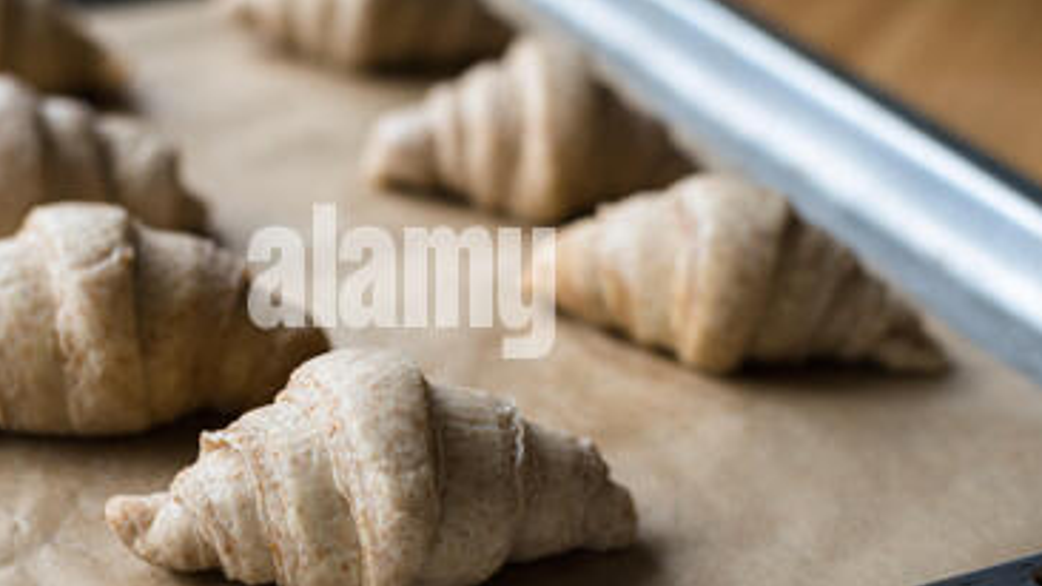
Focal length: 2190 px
Please tell me the depth of the raw croissant located at x=374, y=487 as seen from the camera. (Unit: inches)
Answer:
17
